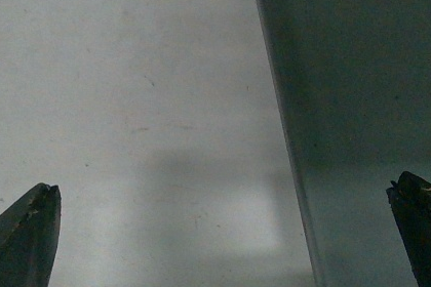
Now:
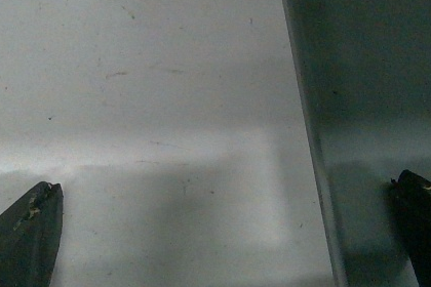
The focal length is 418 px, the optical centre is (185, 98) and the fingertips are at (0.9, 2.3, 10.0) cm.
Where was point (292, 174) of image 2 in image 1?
[287, 221]
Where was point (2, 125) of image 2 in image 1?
[48, 170]
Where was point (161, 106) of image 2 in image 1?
[177, 157]
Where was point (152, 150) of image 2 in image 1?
[169, 190]
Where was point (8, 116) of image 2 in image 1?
[52, 163]
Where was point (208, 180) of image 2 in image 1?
[216, 217]
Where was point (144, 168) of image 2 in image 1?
[162, 205]
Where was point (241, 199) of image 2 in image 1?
[243, 232]
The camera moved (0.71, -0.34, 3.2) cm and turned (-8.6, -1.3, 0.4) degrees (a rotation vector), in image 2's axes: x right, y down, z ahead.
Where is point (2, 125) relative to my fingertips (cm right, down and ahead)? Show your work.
In image 1: (48, 170)
Lens distortion: small
With the camera's turn undone = (48, 170) rotated by (8.6, 1.3, -0.4) degrees = (61, 107)
Shift in x = 61 - 2 = 59 px
Pixels from centre = 61 - 185 = -124 px
Depth = (focal length · move right - pixels from centre · move ahead) / shift = (418 · 0.71 - (-124) · 3.2) / 59 = (296.78 - (-396.8)) / 59 = 693.58 / 59 = 11.8 cm
Right of the camera = (x - centre x) · depth / focal length = (2 - 185) · 11.8 / 418 = -5.2 cm
Down from the camera = (y - centre y) · depth / focal length = (125 - 98) · 11.8 / 418 = 0.8 cm
From the fingertips = (right, down, depth) - fingertips = (-5.2, 0.8, 11.8) - (0.9, 2.3, 10.0) = (-6.1, -1.5, 1.8) cm
Between the fingers? no
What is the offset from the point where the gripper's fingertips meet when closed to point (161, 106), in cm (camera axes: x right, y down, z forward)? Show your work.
In image 1: (177, 157)
Lens distortion: small
With the camera's turn undone = (177, 157) rotated by (8.6, 1.3, -0.4) degrees = (187, 94)
Shift in x = 187 - 161 = 26 px
Pixels from centre = 187 - 185 = 2 px
Depth = (focal length · move right - pixels from centre · move ahead) / shift = (418 · 0.71 - 2 · 3.2) / 26 = (296.78 - 6.4) / 26 = 290.38 / 26 = 11.2 cm
Right of the camera = (x - centre x) · depth / focal length = (161 - 185) · 11.2 / 418 = -0.6 cm
Down from the camera = (y - centre y) · depth / focal length = (106 - 98) · 11.2 / 418 = 0.2 cm
From the fingertips = (right, down, depth) - fingertips = (-0.6, 0.2, 11.2) - (0.9, 2.3, 10.0) = (-1.5, -2.1, 1.2) cm
Between the fingers? no
